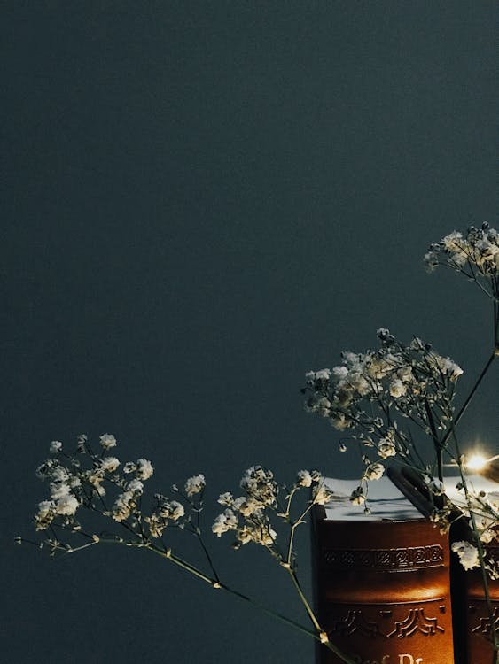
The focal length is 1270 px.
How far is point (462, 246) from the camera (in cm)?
44.7
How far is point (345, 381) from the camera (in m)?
0.449
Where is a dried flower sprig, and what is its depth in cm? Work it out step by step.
Location: (386, 397)
Edges: (307, 399), (454, 394)
Span in pixels = √((454 − 307)² + (399 − 394)²) = 147 px
Actual span ≈ 5.3 cm
Distance = focal length × actual span / span in pixels = 1270 × 5.3 / 147 = 45.8 cm
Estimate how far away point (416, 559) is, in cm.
45.3
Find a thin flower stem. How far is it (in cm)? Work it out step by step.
Location: (303, 598)
Edges: (288, 567), (319, 631)
Span in pixels = √((319 − 288)² + (631 − 567)²) = 71 px
Actual span ≈ 2.5 cm
Distance = focal length × actual span / span in pixels = 1270 × 2.5 / 71 = 44.7 cm
